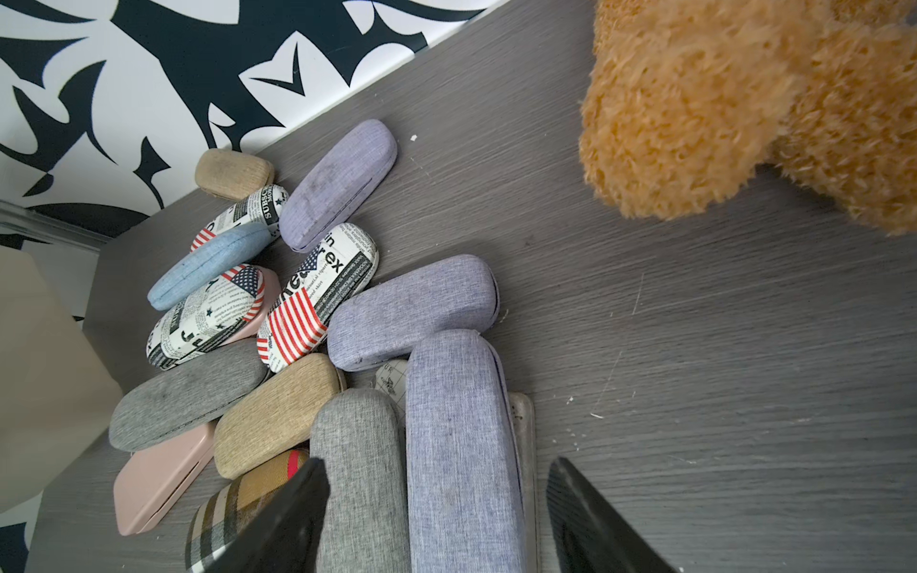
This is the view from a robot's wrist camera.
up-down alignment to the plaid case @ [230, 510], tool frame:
Down: 197 millimeters.
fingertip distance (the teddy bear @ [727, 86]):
132 millimeters.
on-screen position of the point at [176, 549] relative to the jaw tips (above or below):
Below.
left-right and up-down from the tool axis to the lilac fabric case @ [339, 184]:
Left: 106 millimeters; up: 32 millimeters.
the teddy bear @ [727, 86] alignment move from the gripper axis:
Right: 81 millimeters; up: 95 millimeters.
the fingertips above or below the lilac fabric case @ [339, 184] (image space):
Below.
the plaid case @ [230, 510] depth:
279 millimeters.
